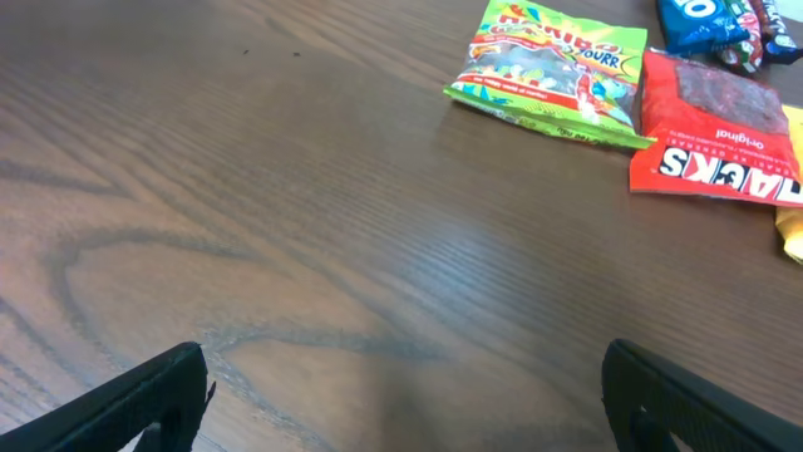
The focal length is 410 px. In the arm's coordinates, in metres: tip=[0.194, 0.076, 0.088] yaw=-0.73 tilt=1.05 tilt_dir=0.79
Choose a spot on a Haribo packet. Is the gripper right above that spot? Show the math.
Haribo packet: pixel (550, 74)
Where the gripper would land: (374, 438)
Offset right in the picture: about 0.116 m
Offset up in the picture: about 0.234 m
Picture right, in the arm's axes = (cos(yaw), sin(yaw)) = (cos(-0.73), sin(-0.73)) = (0.745, -0.667)
Picture up, in the arm's axes = (-sin(yaw), cos(yaw)) = (0.667, 0.745)
Move = offset right * picture right + offset up * picture up = 0.116 * (0.745, -0.667) + 0.234 * (0.667, 0.745) = (0.242, 0.097) m
Target = tip + move = (0.194, 0.076) + (0.242, 0.097) = (0.436, 0.173) m
Distance to move = sqrt(0.242^2 + 0.097^2) = 0.261 m
Lined up (within 0.02 m)? 0.261 >= 0.02, so no
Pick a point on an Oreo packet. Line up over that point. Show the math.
Oreo packet: pixel (700, 25)
Where the gripper would land: (374, 438)
Offset right in the picture: about 0.269 m
Offset up in the picture: about 0.322 m
Picture right, in the arm's axes = (cos(yaw), sin(yaw)) = (cos(-0.73), sin(-0.73)) = (0.745, -0.667)
Picture up, in the arm's axes = (-sin(yaw), cos(yaw)) = (0.667, 0.745)
Move = offset right * picture right + offset up * picture up = 0.269 * (0.745, -0.667) + 0.322 * (0.667, 0.745) = (0.415, 0.060) m
Target = tip + move = (0.194, 0.076) + (0.415, 0.060) = (0.609, 0.136) m
Distance to move = sqrt(0.415^2 + 0.060^2) = 0.419 m
Lined up before moving (within 0.02 m)? 0.419 >= 0.02, so no
